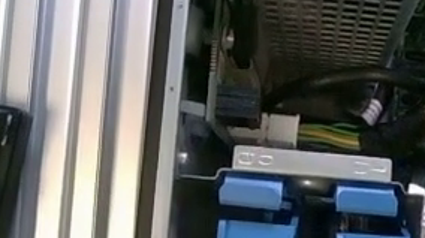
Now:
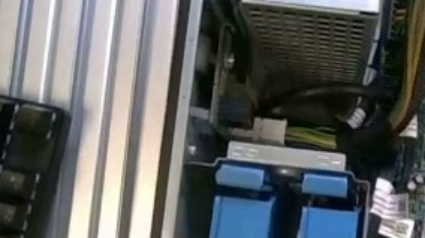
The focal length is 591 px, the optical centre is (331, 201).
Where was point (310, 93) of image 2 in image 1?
[325, 81]
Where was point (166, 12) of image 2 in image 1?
out of view
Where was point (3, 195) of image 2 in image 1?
out of view
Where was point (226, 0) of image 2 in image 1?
out of view
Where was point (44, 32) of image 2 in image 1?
out of view
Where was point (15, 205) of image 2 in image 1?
out of view
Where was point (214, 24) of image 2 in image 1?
out of view
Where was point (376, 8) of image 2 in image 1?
out of view
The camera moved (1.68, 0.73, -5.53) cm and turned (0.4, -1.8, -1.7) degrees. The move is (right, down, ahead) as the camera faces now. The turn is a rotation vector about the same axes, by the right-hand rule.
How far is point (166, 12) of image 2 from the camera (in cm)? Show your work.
Match in image 1: out of view, so can't triangulate
Depth ≈ 38.2 cm
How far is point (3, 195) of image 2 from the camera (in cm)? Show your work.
Match in image 1: out of view, so can't triangulate
Depth ≈ 34.0 cm
